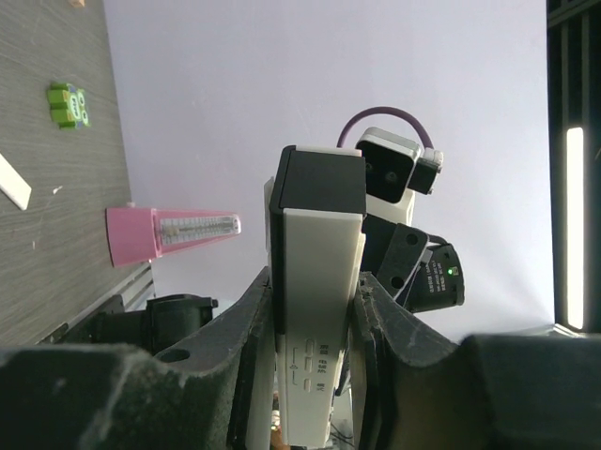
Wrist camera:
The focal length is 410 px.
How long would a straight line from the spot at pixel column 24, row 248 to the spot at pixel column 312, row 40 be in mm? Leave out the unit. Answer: 640
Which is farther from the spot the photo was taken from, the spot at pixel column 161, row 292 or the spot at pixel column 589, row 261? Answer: spot at pixel column 589, row 261
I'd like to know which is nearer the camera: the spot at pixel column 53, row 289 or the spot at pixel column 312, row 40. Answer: spot at pixel column 53, row 289
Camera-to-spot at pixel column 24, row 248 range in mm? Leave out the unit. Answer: 417
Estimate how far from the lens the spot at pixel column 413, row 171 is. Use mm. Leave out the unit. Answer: 273
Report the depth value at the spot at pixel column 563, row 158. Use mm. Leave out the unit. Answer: 2322
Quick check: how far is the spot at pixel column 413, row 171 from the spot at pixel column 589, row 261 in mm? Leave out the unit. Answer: 2555
